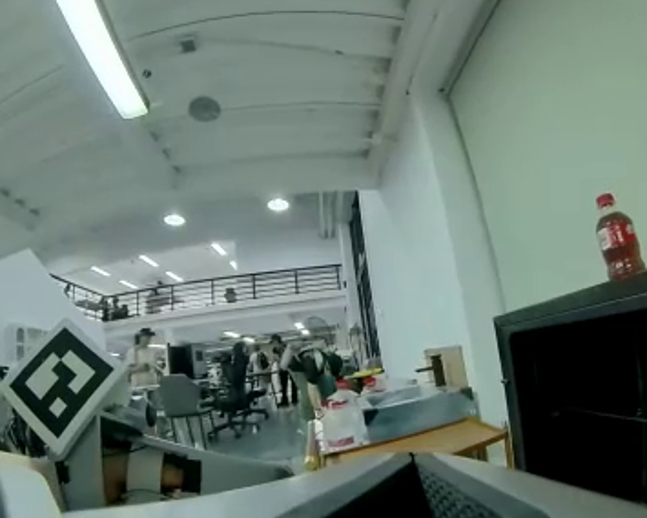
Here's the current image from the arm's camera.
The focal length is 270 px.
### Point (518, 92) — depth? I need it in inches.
About 36.3 inches

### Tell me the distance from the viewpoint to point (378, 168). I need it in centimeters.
About 252.6 centimeters

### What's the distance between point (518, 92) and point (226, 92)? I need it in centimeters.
About 181.0 centimeters

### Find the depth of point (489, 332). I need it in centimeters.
About 102.4 centimeters

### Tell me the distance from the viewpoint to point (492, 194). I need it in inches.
About 45.6 inches

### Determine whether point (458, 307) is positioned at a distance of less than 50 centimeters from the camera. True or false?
False

